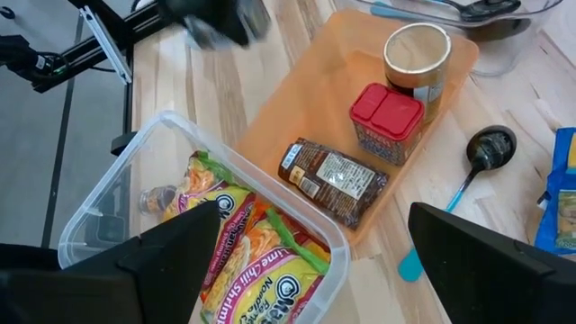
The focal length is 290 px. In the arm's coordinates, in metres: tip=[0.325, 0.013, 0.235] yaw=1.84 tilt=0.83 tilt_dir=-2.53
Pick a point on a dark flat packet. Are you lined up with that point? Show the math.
Dark flat packet: at (335, 178)
Where the gripper would land if it went straight down: (374, 264)
Offset right in the picture ≈ -0.035 m
Offset up in the picture ≈ 0.101 m
Picture right, in the arm's axes = (cos(yaw), sin(yaw)) = (cos(1.84), sin(1.84)) = (-0.266, 0.964)
Picture up, in the arm's axes = (-sin(yaw), cos(yaw)) = (-0.964, -0.266)
Move = offset right · picture right + offset up · picture up = -0.035 · (-0.266, 0.964) + 0.101 · (-0.964, -0.266) = (-0.088, -0.061) m
New position = tip + move = (0.325, 0.013) + (-0.088, -0.061) = (0.237, -0.048) m
Distance to move = √((-0.088)² + (-0.061)²) = 0.107 m
Lined up (within 0.02 m)? 0.107 ≥ 0.02, so no
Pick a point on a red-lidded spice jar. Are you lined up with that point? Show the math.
Red-lidded spice jar: at (385, 121)
Where the gripper would land if it went straight down: (374, 264)
Offset right in the picture ≈ 0.033 m
Offset up in the picture ≈ 0.126 m
Picture right, in the arm's axes = (cos(yaw), sin(yaw)) = (cos(1.84), sin(1.84)) = (-0.266, 0.964)
Picture up, in the arm's axes = (-sin(yaw), cos(yaw)) = (-0.964, -0.266)
Move = offset right · picture right + offset up · picture up = 0.033 · (-0.266, 0.964) + 0.126 · (-0.964, -0.266) = (-0.130, -0.002) m
New position = tip + move = (0.325, 0.013) + (-0.130, -0.002) = (0.195, 0.011) m
Distance to move = √((-0.130)² + (-0.002)²) = 0.130 m
Lined up (within 0.02 m)? 0.130 ≥ 0.02, so no
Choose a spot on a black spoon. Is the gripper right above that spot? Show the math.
Black spoon: at (481, 150)
Where the gripper would land if it went straight down: (374, 264)
Offset right in the picture ≈ 0.126 m
Offset up in the picture ≈ 0.111 m
Picture right, in the arm's axes = (cos(yaw), sin(yaw)) = (cos(1.84), sin(1.84)) = (-0.266, 0.964)
Picture up, in the arm's axes = (-sin(yaw), cos(yaw)) = (-0.964, -0.266)
Move = offset right · picture right + offset up · picture up = 0.126 · (-0.266, 0.964) + 0.111 · (-0.964, -0.266) = (-0.141, 0.092) m
New position = tip + move = (0.325, 0.013) + (-0.141, 0.092) = (0.184, 0.105) m
Distance to move = √((-0.141)² + 0.092²) = 0.168 m
Lined up (within 0.02 m)? 0.168 ≥ 0.02, so no
